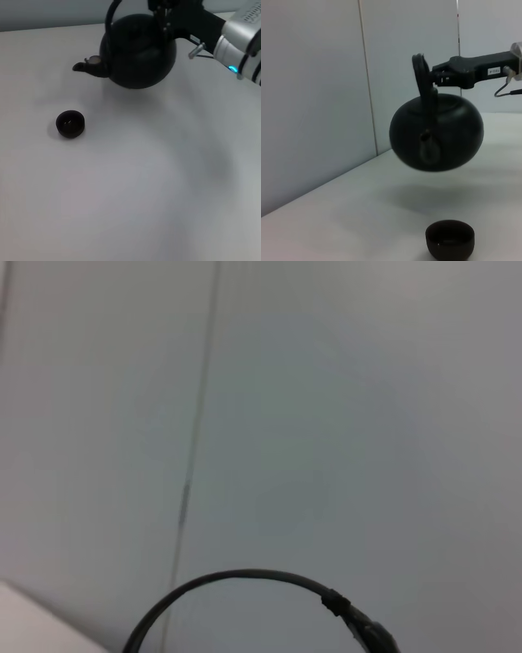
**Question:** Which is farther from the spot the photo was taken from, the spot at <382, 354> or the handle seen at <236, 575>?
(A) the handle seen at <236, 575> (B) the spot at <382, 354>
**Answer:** A

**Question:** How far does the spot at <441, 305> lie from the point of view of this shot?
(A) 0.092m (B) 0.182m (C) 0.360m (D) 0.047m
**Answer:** C

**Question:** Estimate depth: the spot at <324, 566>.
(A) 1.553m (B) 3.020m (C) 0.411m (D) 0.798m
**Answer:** C

